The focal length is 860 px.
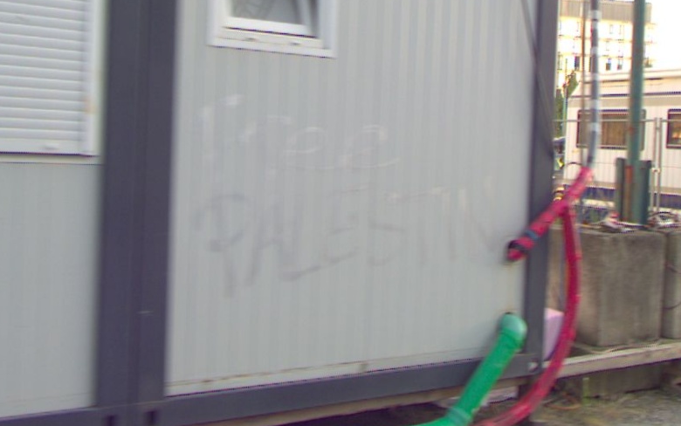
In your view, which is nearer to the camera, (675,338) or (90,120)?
(90,120)

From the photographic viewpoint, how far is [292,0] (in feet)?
13.4

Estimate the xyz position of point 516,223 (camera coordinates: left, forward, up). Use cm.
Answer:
(-96, 481, -5)

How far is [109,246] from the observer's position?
3.46 meters

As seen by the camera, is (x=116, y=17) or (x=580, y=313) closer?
(x=116, y=17)

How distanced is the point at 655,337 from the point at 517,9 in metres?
2.54

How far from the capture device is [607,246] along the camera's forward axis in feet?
18.3

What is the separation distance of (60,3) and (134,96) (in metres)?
0.46

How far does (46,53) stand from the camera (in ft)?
10.8

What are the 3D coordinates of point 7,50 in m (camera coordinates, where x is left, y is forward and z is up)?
(1.28, 3.21, 0.60)

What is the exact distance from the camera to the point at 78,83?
11.0 feet

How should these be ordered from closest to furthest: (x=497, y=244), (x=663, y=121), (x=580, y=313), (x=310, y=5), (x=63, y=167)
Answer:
(x=63, y=167) < (x=310, y=5) < (x=497, y=244) < (x=580, y=313) < (x=663, y=121)

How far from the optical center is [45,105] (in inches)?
131

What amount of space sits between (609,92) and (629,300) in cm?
934

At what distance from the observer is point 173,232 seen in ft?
12.1

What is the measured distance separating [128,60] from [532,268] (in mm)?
2551

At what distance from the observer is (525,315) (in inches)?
193

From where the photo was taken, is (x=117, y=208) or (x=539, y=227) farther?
(x=539, y=227)

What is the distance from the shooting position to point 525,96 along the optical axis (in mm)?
4743

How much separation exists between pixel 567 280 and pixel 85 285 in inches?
109

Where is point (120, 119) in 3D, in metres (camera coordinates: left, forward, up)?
(0.90, 3.45, 0.37)

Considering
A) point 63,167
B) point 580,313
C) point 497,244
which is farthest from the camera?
point 580,313

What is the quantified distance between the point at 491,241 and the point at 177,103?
195 centimetres
